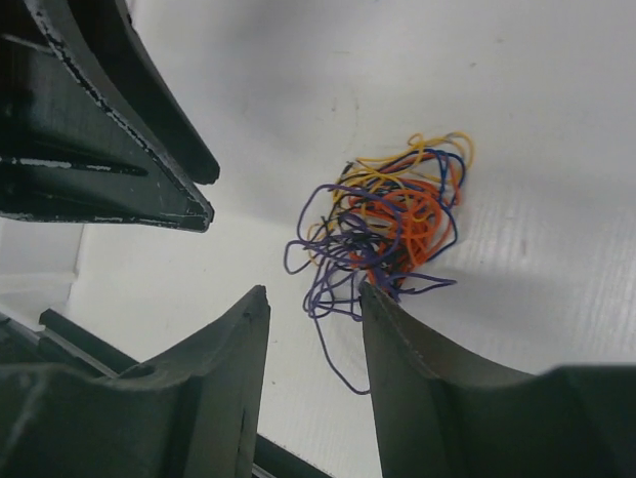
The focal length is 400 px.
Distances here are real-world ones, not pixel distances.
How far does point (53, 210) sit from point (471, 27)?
0.221 m

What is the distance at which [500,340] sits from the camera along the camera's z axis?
20.4cm

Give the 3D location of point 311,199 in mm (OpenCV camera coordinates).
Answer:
(-4, -26, 266)

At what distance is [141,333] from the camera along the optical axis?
35.5 cm

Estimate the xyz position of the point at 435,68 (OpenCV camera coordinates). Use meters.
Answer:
(0.067, -0.096, 0.226)

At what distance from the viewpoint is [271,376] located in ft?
0.910

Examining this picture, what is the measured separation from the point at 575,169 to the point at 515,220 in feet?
0.114

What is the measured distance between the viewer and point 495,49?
8.28 inches

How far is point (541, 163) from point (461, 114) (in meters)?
0.049

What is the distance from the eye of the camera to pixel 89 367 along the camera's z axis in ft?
1.288

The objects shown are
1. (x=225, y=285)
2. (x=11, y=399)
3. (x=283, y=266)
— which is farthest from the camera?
(x=225, y=285)

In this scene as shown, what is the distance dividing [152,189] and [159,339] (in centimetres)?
22.2

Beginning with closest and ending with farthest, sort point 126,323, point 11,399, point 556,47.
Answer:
point 11,399, point 556,47, point 126,323

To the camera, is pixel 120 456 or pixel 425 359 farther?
pixel 425 359

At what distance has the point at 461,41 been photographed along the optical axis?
0.720 ft

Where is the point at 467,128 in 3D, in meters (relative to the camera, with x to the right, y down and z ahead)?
(0.081, -0.060, 0.216)

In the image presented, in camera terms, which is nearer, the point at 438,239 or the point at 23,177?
the point at 23,177

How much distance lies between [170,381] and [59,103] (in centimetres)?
11.9

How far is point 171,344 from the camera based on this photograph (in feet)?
1.091

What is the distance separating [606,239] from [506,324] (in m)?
0.060

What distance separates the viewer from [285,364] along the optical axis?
10.72 inches

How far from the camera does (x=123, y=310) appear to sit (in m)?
0.369

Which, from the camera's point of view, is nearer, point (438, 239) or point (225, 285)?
point (438, 239)
